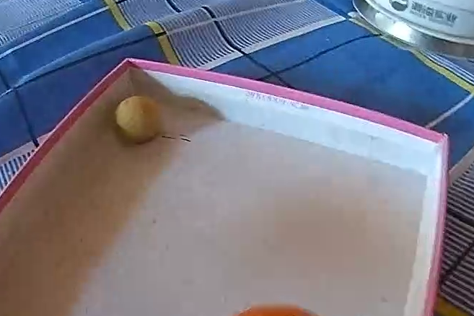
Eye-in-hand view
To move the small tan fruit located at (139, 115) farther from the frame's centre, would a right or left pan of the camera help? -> right
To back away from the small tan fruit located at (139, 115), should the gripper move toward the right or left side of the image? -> right
